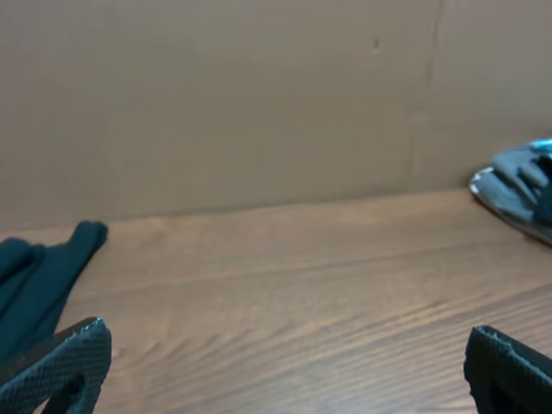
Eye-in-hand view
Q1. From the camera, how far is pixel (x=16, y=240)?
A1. I'd say 49.0cm.

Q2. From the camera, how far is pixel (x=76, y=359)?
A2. I'd say 8.3cm.

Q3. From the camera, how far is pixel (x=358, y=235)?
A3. I'd say 56.3cm.

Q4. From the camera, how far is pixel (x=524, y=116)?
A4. I'd say 65.7cm.

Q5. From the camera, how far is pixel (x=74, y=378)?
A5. I'd say 8.2cm.

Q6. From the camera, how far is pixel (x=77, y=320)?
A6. I'd say 42.7cm.

